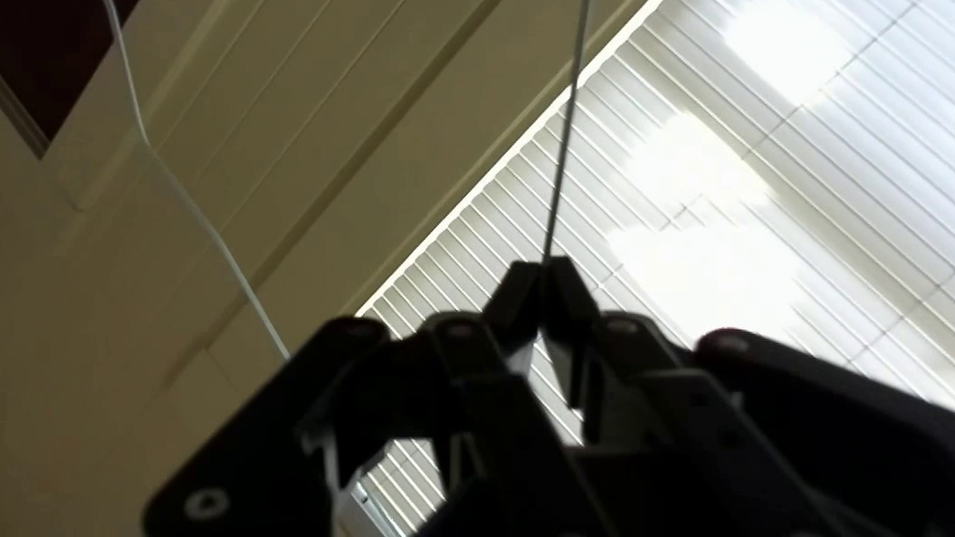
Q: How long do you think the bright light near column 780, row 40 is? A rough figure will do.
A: 11 centimetres.
